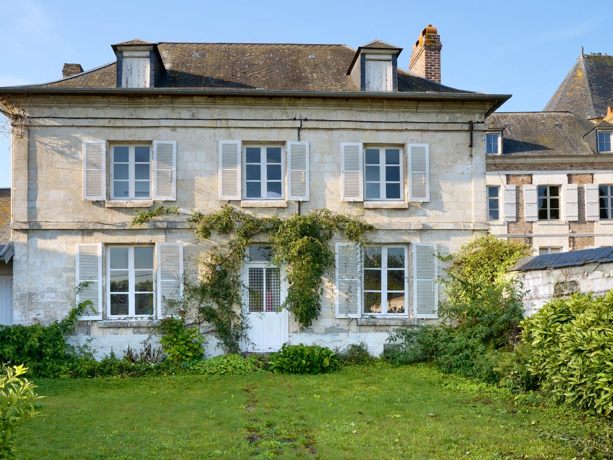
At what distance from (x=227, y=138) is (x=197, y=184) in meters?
1.18

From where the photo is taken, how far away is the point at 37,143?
36.5 feet

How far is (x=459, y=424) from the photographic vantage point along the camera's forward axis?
6503 mm

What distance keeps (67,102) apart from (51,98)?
13.3 inches

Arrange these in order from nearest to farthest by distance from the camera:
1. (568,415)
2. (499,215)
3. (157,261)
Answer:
(568,415) < (157,261) < (499,215)

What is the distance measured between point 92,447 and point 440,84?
10.7m

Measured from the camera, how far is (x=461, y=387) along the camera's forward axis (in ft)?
28.3

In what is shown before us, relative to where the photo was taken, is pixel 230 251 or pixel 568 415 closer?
pixel 568 415

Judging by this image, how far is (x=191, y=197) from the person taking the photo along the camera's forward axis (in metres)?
11.4

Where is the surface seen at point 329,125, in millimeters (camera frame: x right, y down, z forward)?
(465, -2215, 11935)

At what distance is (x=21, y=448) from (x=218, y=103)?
8073 mm

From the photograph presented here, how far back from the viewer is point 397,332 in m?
11.6

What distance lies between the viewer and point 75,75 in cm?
1192

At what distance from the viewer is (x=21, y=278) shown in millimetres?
10755

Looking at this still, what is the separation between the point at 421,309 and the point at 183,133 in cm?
625

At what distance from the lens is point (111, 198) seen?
11.4 meters

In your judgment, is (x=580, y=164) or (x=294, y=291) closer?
(x=294, y=291)

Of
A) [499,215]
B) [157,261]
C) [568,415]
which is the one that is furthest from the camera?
[499,215]

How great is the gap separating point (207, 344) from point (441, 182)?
606 cm

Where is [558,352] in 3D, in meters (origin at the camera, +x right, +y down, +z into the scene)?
(3.10, 1.52, 7.01)

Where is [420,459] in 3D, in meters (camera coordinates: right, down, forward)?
(1.06, 2.15, 5.15)

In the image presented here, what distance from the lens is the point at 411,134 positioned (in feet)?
40.1
